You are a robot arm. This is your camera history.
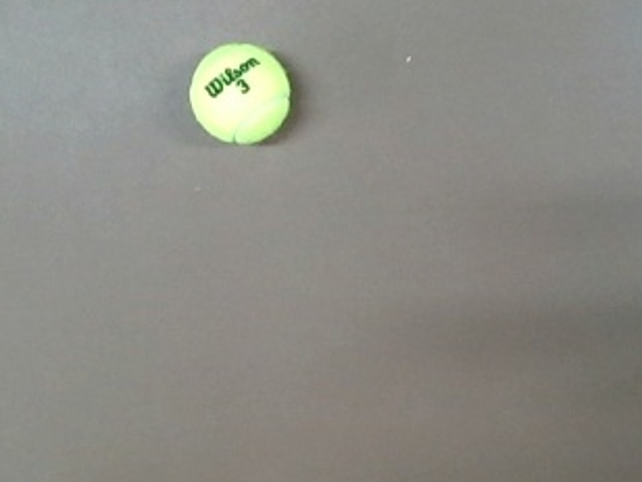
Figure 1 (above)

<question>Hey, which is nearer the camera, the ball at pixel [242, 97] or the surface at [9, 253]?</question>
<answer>ball at pixel [242, 97]</answer>
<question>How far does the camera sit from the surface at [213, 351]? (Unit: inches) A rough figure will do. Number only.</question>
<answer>25</answer>
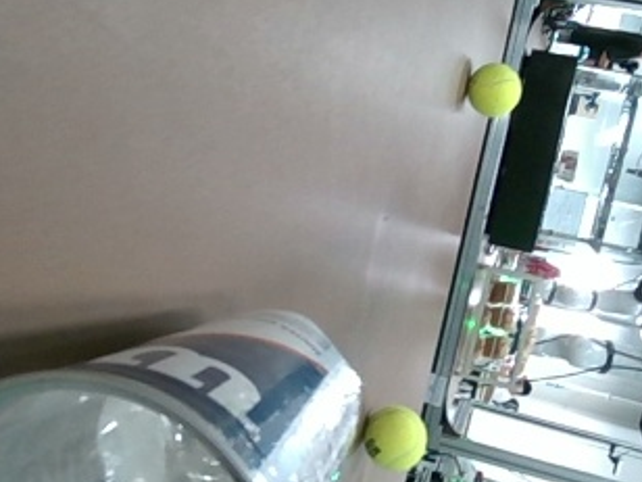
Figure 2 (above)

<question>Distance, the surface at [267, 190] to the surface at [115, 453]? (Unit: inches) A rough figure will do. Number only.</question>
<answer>7</answer>
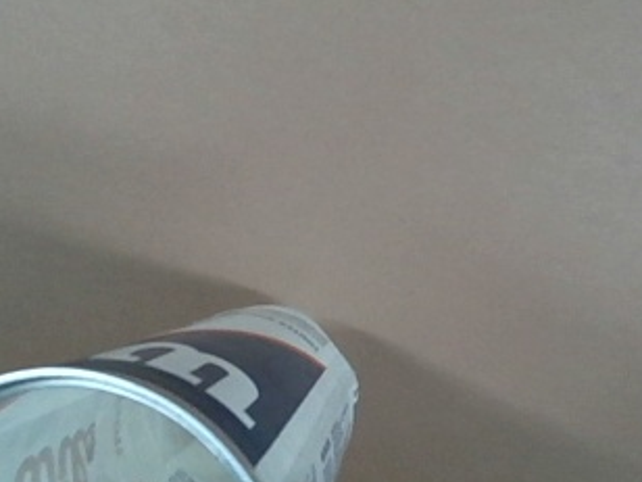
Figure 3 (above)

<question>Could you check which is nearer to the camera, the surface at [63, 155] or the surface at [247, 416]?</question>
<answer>surface at [247, 416]</answer>
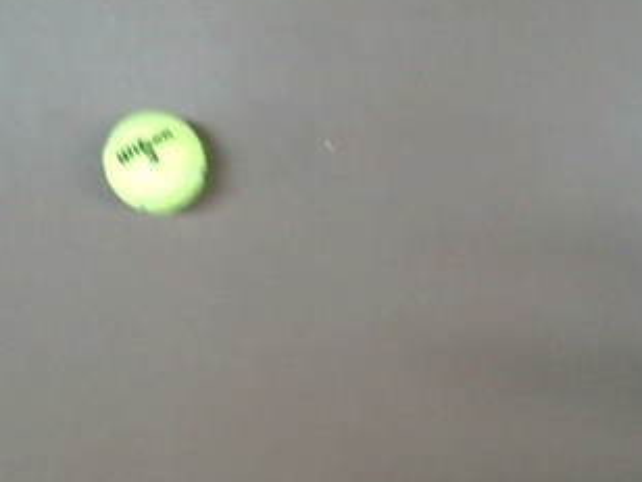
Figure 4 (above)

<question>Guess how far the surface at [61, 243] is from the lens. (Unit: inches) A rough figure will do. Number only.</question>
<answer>24</answer>
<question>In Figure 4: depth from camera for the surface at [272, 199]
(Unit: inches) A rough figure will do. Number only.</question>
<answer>24</answer>
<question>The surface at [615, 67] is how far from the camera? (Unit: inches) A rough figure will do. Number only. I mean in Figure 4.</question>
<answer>23</answer>
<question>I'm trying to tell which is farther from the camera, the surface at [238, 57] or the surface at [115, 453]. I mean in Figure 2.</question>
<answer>surface at [238, 57]</answer>
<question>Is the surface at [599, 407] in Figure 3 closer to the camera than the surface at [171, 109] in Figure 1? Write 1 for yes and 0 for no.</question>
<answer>1</answer>
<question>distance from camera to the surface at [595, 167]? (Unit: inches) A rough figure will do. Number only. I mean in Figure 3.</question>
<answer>14</answer>
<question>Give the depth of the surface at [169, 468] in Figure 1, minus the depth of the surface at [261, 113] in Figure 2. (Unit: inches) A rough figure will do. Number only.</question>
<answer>12</answer>
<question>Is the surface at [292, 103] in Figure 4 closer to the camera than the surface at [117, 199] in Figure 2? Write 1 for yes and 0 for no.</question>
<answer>0</answer>
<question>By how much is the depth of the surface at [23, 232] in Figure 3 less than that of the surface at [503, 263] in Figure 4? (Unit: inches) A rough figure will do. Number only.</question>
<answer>9</answer>
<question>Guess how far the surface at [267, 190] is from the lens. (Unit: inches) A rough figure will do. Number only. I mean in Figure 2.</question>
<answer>15</answer>
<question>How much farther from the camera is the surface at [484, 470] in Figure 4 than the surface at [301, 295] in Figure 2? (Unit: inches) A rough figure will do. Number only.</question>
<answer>6</answer>
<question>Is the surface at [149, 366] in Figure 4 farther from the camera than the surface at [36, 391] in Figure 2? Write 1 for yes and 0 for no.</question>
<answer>1</answer>
